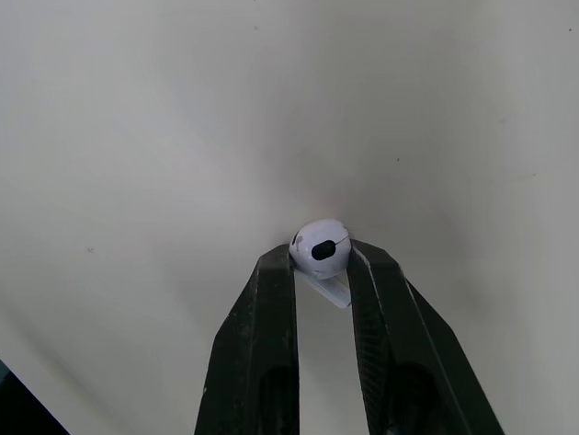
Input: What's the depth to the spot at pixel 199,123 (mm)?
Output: 92 mm
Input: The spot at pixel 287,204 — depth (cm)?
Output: 9.9 cm
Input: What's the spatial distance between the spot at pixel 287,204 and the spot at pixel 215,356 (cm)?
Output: 4.7 cm
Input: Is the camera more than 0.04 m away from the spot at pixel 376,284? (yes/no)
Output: Yes
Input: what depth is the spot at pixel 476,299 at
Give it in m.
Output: 0.113 m
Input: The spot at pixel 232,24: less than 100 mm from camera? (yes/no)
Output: Yes
